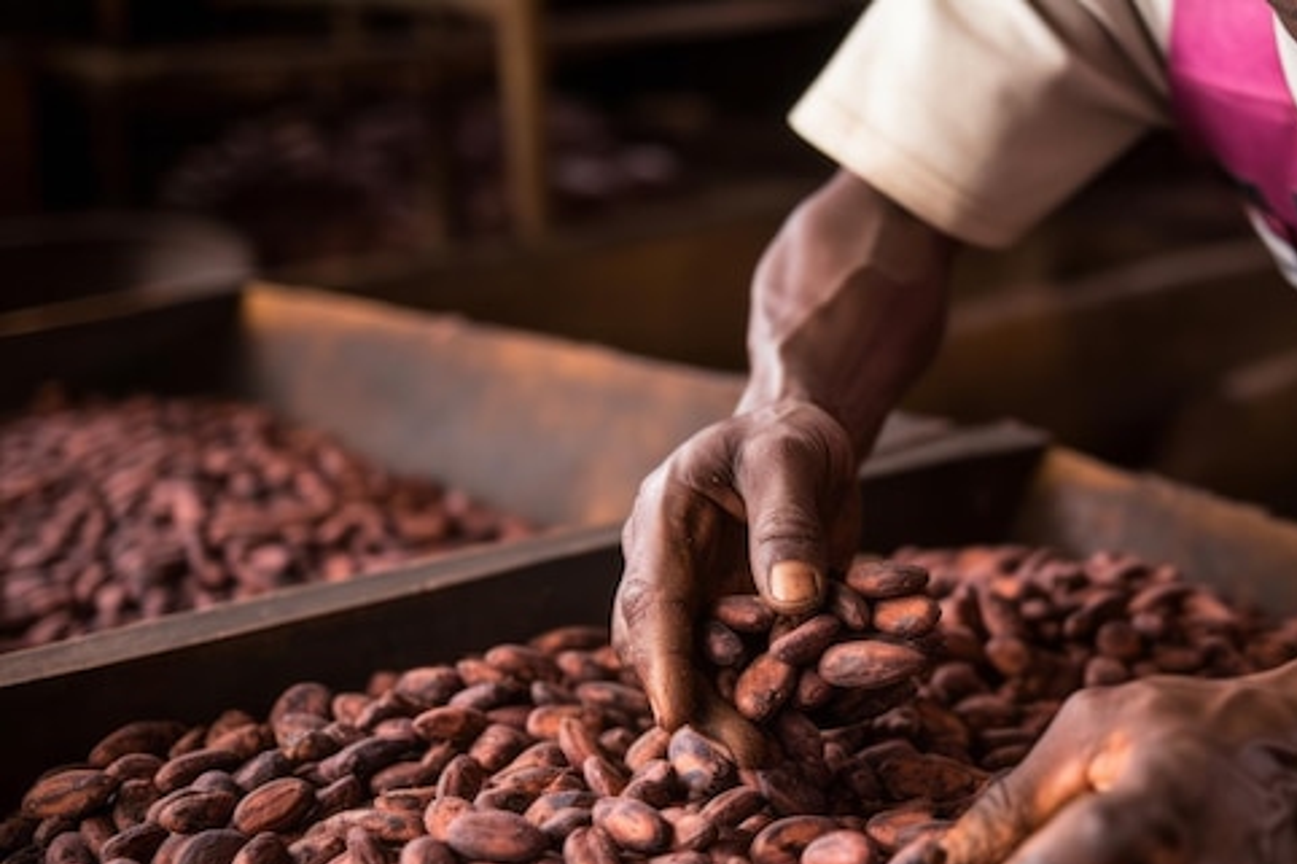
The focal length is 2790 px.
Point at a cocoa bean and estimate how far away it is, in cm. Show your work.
Location: (870, 663)
Edges: (819, 666), (924, 660)
Span in pixels = sqrt((924 - 819)**2 + (666 - 660)**2) = 105 px
Physical span ~ 2.4 cm
Distance from the camera = focal length * physical span / span in pixels = 2790 * 2.4 / 105 = 63.8 cm
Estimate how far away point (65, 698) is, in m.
0.729
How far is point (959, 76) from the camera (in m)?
0.802
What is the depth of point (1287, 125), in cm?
77.7
